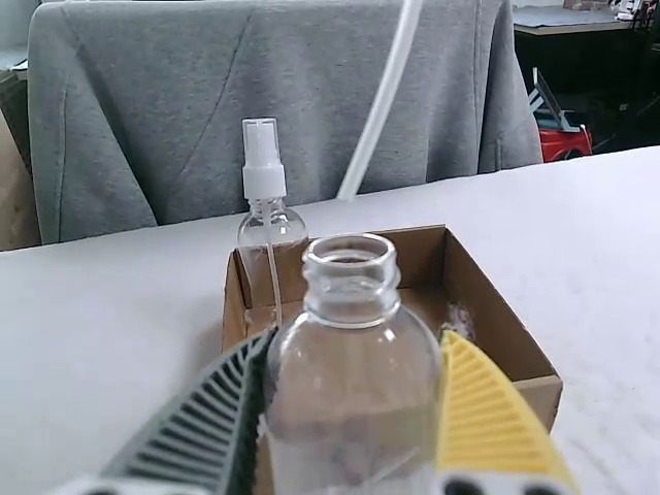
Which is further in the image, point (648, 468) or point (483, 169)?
point (483, 169)

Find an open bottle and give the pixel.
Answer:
(350, 279)

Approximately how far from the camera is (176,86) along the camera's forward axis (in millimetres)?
454

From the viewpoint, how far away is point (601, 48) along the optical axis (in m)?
1.834

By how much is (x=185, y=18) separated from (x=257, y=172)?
0.248 m

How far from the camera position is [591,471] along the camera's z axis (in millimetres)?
247

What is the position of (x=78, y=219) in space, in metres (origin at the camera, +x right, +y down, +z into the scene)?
(-0.270, -0.033, 0.499)

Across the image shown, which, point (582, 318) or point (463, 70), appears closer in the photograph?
point (582, 318)

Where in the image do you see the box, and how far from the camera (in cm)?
(516,356), 27.7 cm

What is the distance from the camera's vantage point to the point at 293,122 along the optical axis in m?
0.490

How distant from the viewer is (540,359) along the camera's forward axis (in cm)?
25.3

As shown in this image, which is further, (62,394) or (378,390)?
(62,394)

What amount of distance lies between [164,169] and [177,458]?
0.461 meters

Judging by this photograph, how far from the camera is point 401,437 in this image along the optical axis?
0.101 meters

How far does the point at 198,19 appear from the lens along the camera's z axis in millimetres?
424

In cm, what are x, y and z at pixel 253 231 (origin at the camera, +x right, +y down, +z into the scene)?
(-4.8, -1.1, 28.3)

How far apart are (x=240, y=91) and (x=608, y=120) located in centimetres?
198.0

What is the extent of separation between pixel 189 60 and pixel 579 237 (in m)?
0.404

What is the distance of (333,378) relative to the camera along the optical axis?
97mm
